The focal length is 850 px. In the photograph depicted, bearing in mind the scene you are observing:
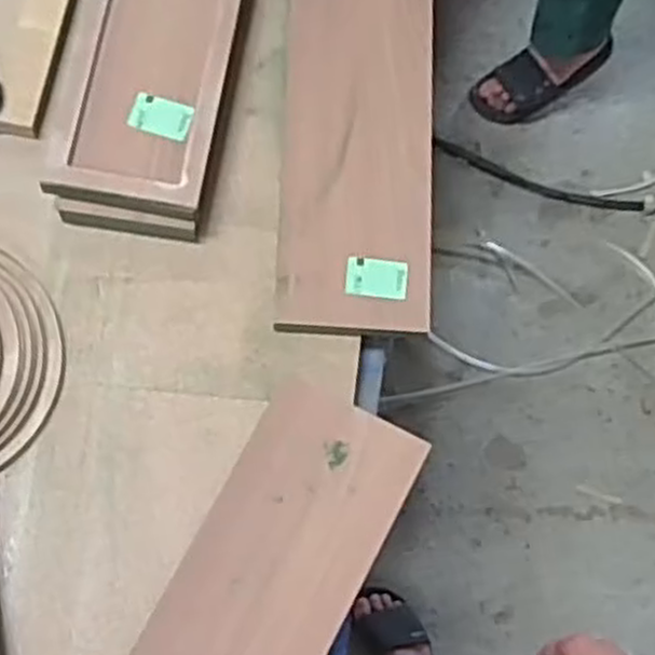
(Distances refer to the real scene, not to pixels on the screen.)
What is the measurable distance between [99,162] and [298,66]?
250mm

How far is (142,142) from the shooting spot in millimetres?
900

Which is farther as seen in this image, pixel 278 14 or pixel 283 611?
pixel 278 14

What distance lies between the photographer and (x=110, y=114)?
91.0 centimetres

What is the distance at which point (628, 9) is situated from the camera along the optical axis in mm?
1911

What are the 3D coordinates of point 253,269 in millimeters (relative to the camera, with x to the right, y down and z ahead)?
(-79, -53, 894)

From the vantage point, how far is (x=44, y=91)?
94.0 centimetres

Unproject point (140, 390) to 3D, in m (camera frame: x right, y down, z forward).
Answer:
(-0.187, 0.065, 0.832)

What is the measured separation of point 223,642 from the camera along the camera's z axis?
711 millimetres

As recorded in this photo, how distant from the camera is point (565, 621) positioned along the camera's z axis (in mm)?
1414

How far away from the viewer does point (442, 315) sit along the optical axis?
1.62m

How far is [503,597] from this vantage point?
1.42 m

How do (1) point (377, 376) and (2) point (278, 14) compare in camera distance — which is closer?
(1) point (377, 376)

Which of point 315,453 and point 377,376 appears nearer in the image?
point 315,453

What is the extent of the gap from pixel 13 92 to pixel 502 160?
1.08m

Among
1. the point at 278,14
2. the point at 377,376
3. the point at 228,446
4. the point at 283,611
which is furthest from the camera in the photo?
the point at 278,14

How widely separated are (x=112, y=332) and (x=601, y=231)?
3.686ft

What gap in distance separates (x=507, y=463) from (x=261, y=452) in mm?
809

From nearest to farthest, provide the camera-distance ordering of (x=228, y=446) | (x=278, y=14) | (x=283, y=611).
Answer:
(x=283, y=611) → (x=228, y=446) → (x=278, y=14)

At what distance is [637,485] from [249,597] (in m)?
1.02

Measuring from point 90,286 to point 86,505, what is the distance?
23.1 centimetres

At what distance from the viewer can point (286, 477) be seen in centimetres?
78.5

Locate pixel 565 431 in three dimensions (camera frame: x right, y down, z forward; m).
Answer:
(0.422, 0.196, 1.545)
